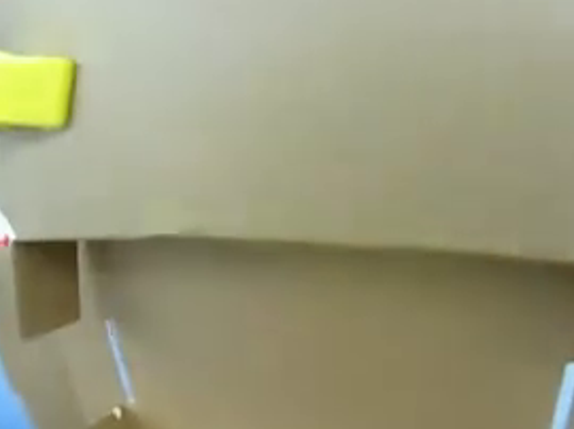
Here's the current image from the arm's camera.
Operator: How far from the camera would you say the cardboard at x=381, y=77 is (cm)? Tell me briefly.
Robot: The cardboard at x=381, y=77 appears at a camera distance of 8.8 centimeters.
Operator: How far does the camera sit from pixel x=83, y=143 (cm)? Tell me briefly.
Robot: In camera coordinates, pixel x=83, y=143 has a depth of 12.6 centimeters.
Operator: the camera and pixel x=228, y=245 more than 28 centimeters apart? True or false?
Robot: False.
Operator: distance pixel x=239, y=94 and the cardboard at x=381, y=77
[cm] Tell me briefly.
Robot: The vector from pixel x=239, y=94 to the cardboard at x=381, y=77 has a length of 3.3 centimeters.
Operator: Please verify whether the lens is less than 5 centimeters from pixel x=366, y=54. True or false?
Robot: False.
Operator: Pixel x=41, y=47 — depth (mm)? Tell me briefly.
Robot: The distance between the lens and pixel x=41, y=47 is 129 millimeters.
